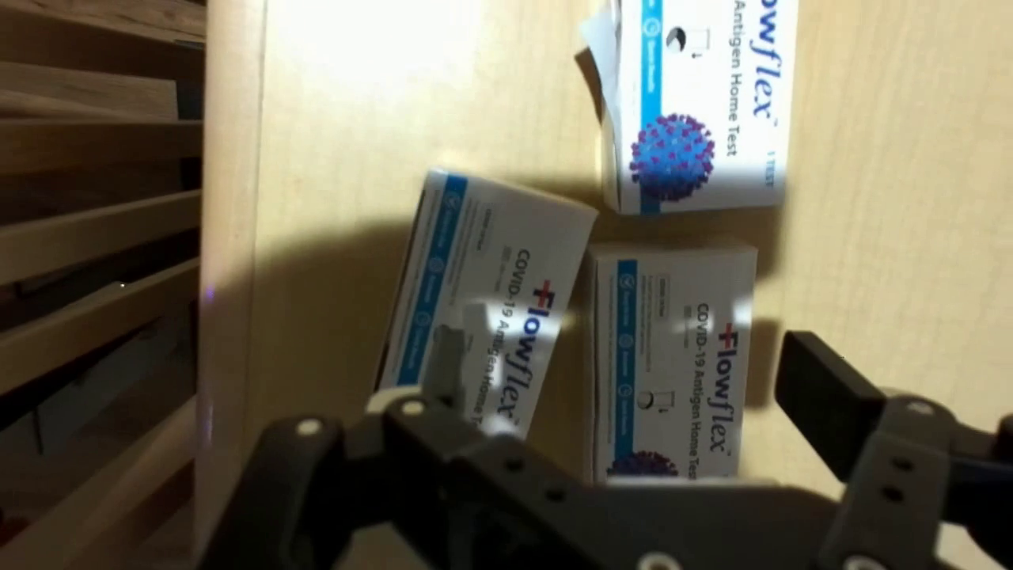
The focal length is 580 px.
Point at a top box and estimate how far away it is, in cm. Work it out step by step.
Pixel: (694, 56)
Edges: (606, 107), (790, 107)
Apparent size = 790 − 606 = 184 px
True size ≈ 6.6 cm
Depth = focal length × true size / apparent size = 580 × 6.6 / 184 = 20.8 cm
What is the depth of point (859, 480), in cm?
8.8
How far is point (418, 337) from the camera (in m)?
0.228
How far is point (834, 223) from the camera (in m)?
0.258
